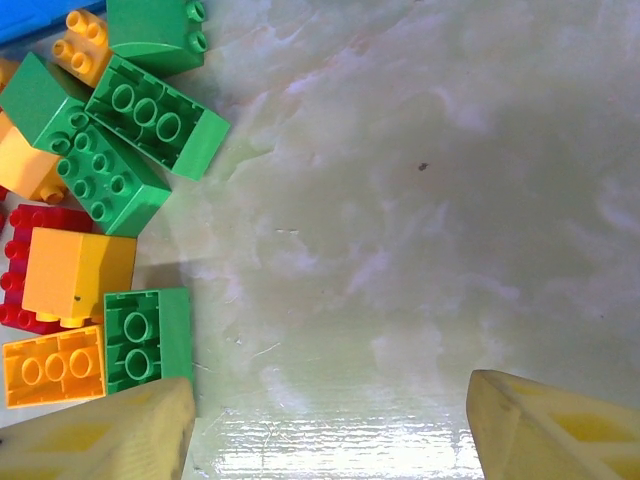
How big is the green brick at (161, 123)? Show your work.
Physical span ≈ 6.6 cm
Opposite edges: (98, 85), (213, 154)
Apparent span = √((213 − 98)² + (154 − 85)²) = 134 px
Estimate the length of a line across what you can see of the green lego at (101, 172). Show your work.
Physical span ≈ 5.0 cm
Opposite edges: (73, 142), (147, 222)
Apparent span = √((147 − 73)² + (222 − 142)²) = 109 px
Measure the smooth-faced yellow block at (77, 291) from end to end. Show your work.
Physical span ≈ 4.3 cm
Opposite edges: (73, 327), (84, 233)
Apparent span = √((84 − 73)² + (327 − 233)²) = 95 px
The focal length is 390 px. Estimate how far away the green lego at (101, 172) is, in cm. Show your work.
Distance = focal length × physical span ÷ apparent span = 390 × 5.0 ÷ 109 = 17.9 cm
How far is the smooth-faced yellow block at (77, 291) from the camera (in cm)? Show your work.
Distance = focal length × physical span ÷ apparent span = 390 × 4.3 ÷ 95 = 17.7 cm
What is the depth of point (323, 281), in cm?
16.6
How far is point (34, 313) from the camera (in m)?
0.187
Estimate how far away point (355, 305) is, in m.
0.161
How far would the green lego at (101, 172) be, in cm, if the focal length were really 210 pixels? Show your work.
Distance = focal length × physical span ÷ apparent span = 210 × 5.0 ÷ 109 = 9.6 cm
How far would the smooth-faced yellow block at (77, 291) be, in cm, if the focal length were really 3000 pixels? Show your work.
Distance = focal length × physical span ÷ apparent span = 3000 × 4.3 ÷ 95 = 135.8 cm
